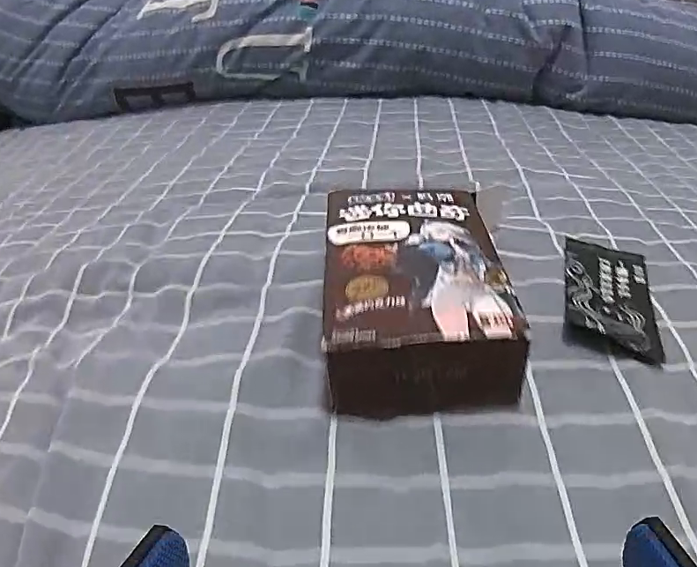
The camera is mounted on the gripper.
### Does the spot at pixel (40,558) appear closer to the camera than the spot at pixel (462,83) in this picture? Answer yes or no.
Yes.

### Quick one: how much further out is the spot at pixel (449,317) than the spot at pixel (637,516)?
5.2 centimeters.

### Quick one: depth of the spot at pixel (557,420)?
23.5 centimeters.

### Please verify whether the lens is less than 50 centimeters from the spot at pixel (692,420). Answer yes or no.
Yes.

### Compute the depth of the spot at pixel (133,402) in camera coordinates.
25.3 centimeters.

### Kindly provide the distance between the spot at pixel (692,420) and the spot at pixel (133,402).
28.0 centimeters.

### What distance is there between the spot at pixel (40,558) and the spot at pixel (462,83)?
77.1 centimeters.

